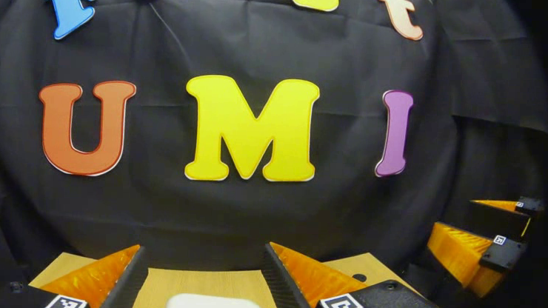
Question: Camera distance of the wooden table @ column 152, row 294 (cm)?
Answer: 48.8 cm

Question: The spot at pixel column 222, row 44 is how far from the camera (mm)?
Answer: 509 mm

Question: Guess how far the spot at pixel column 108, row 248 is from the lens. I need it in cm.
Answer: 47.2 cm

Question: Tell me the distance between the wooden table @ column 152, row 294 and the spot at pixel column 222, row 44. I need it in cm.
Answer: 78.0 cm

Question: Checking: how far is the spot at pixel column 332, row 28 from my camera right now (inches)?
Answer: 23.8 in

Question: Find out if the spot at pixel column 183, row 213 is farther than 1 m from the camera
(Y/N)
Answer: N

